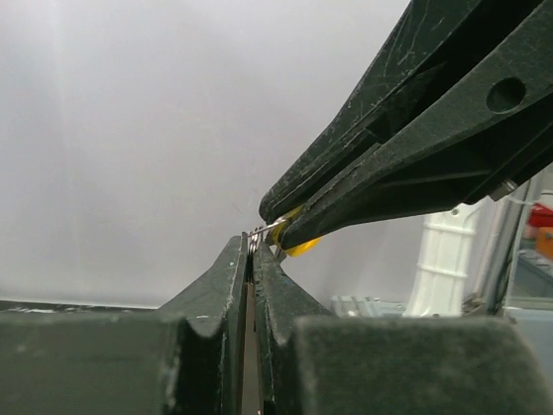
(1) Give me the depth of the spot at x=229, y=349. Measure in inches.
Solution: Depth: 2.5 in.
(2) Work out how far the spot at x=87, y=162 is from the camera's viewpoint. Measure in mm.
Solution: 654 mm from the camera.
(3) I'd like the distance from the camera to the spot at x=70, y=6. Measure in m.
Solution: I'd say 0.563 m.
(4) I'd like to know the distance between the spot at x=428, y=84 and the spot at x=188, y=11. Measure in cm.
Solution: 54.4 cm or so.
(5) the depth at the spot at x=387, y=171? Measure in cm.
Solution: It's 12.2 cm away.
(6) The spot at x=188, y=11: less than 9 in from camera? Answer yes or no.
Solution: no
